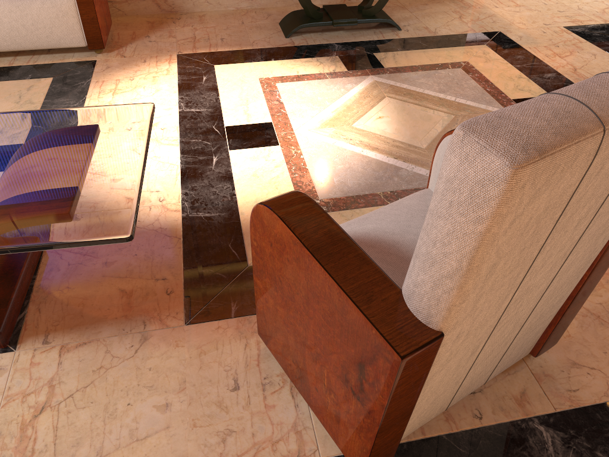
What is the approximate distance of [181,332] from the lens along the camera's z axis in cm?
165

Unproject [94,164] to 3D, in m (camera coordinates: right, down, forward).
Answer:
(-0.60, -0.12, 1.51)

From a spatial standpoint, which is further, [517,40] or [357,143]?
[517,40]

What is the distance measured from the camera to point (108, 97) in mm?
2946

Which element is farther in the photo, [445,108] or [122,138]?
[445,108]

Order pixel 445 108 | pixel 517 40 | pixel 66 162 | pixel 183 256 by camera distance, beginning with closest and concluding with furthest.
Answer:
pixel 66 162 → pixel 183 256 → pixel 445 108 → pixel 517 40

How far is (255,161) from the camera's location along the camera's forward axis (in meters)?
2.43

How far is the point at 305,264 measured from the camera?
3.61ft

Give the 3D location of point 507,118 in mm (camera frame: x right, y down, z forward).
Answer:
(286, -125, 741)

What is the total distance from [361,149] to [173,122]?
98cm

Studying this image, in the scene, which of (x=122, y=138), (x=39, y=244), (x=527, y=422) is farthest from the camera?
(x=122, y=138)

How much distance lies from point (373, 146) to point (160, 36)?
2000mm

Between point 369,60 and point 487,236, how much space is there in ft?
9.16

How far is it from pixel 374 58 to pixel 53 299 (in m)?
2.45

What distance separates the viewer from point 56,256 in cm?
192

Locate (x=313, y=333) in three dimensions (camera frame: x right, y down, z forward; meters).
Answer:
(0.02, 0.29, 1.20)

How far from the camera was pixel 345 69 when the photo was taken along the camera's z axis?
10.7 feet

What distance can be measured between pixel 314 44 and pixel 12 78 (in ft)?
6.21

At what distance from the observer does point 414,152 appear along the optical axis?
2492mm

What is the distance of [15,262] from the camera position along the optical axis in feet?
5.89

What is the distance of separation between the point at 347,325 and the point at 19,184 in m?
0.99

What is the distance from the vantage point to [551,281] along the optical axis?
1118 mm

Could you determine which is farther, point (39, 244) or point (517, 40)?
point (517, 40)
